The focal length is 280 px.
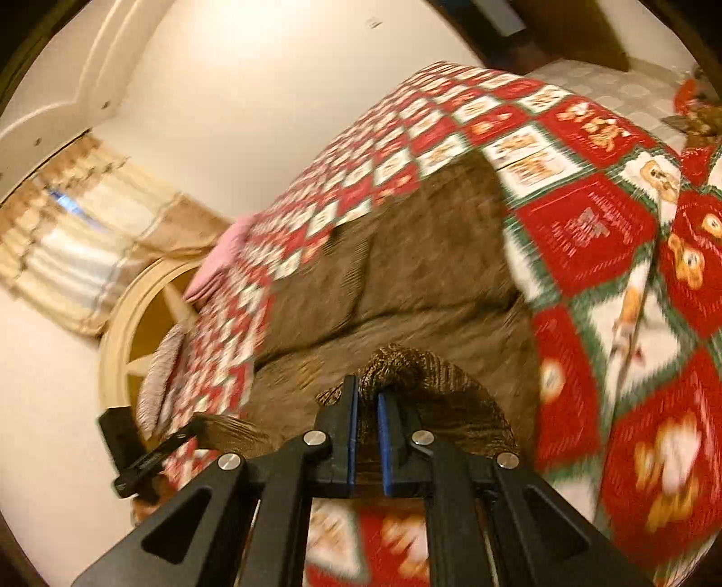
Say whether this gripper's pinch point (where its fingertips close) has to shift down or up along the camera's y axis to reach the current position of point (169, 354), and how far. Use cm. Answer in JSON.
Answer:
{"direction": "down", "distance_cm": 18.5}

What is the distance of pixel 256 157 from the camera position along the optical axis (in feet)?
6.238

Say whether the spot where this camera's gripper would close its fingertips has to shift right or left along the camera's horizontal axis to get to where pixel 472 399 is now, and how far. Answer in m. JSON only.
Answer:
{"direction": "right", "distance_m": 0.045}

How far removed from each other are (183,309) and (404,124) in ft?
5.746

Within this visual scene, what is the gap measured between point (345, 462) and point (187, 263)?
2.112 metres

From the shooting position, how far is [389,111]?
679mm

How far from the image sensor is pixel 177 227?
1714 mm

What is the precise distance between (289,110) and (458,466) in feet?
7.793

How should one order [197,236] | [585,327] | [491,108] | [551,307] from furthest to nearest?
[197,236] → [491,108] → [551,307] → [585,327]

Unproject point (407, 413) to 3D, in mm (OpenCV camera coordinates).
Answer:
(14, 34, 87)

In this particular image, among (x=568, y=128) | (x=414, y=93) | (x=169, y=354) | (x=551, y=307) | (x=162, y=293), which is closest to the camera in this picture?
(x=551, y=307)

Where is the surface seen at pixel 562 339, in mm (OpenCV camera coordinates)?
(108, 16, 123)

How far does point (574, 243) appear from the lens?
0.137 metres

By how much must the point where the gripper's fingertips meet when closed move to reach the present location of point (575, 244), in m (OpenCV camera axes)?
(0.134, -0.079, 0.007)

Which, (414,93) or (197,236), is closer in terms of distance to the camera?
(414,93)

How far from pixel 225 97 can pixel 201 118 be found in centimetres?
26.7

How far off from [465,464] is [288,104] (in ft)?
7.802

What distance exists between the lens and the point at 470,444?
0.109 metres

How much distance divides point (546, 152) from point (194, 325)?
1760mm

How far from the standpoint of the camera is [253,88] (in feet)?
4.965

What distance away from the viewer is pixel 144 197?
1532mm

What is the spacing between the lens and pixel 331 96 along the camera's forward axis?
1674mm

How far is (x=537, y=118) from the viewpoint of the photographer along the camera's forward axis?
21.0 centimetres

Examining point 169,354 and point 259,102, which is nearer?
point 169,354

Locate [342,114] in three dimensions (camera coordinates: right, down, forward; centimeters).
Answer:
(-17.5, -154.1, 179.2)

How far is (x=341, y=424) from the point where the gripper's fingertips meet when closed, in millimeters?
48

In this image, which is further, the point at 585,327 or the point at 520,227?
the point at 520,227
